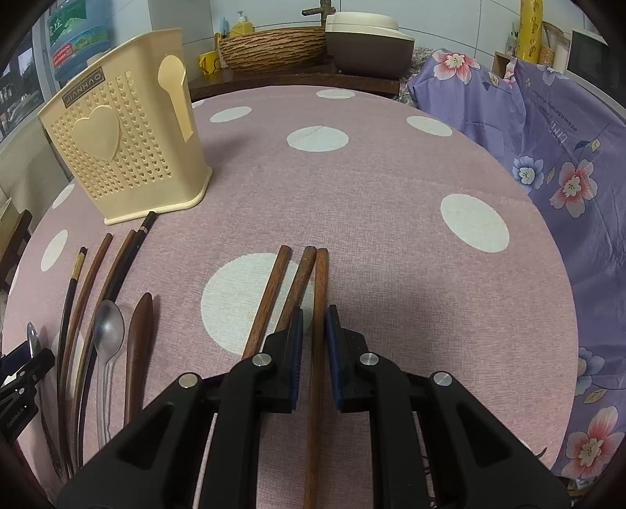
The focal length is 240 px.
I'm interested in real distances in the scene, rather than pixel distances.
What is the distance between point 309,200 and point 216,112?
0.32 meters

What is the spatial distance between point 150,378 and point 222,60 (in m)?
1.13

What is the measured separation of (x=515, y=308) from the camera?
12.3cm

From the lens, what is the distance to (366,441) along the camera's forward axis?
89 mm

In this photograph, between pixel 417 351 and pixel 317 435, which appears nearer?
pixel 317 435

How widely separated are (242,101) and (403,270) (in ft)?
1.40

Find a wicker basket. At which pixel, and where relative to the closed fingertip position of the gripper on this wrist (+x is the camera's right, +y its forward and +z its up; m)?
(274, 47), offset (-0.112, 0.361, 0.617)

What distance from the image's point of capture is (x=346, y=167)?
22.0 cm

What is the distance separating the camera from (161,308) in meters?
0.14

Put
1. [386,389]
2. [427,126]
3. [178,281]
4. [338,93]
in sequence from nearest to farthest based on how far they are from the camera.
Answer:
[386,389]
[178,281]
[427,126]
[338,93]

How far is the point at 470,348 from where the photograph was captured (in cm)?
11.3

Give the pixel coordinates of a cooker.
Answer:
[368,39]

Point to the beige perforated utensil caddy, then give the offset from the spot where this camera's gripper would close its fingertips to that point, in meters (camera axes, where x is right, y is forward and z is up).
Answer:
(125, 153), offset (-0.153, 0.008, 0.117)

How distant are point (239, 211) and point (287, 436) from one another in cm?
16.4

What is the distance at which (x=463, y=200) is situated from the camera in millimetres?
190

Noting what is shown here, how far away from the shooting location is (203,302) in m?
0.14

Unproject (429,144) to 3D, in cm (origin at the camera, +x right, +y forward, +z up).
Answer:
(14.4, 25.4, 13.5)

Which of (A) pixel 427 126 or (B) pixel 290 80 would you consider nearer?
(A) pixel 427 126

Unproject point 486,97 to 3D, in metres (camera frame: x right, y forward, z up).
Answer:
(0.452, 0.404, 0.404)

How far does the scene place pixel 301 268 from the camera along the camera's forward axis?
14.9 centimetres
